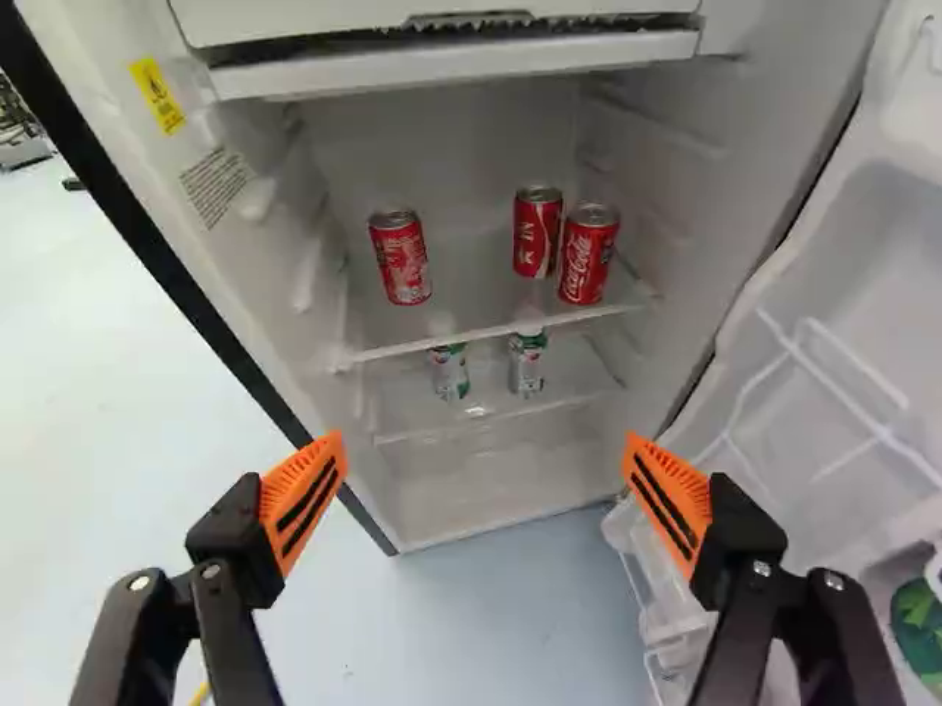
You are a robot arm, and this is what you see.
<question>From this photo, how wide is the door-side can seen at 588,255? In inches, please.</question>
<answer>2.1 in</answer>
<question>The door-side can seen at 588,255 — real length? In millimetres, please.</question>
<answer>109 mm</answer>
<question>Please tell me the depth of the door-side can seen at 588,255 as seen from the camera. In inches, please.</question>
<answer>14.9 in</answer>
